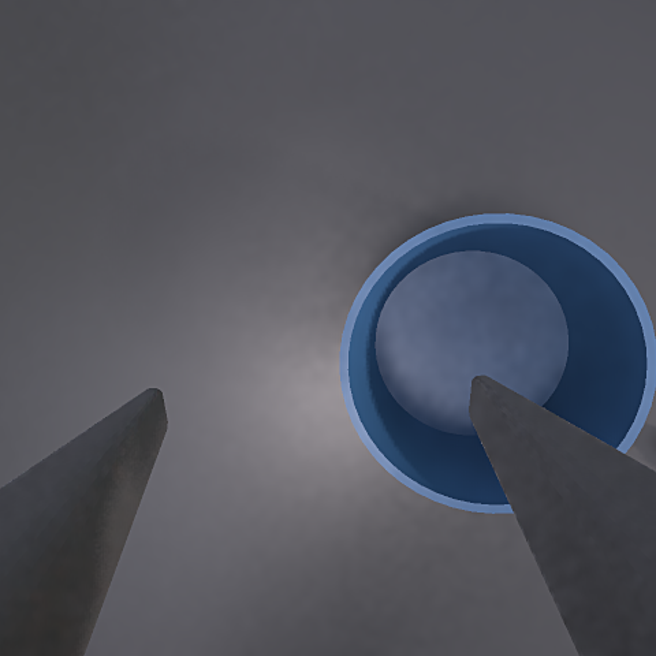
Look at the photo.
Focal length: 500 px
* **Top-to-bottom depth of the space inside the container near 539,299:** 6.5 centimeters
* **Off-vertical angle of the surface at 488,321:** 90°
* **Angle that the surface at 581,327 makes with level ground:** 78°
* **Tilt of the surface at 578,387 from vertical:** 10°
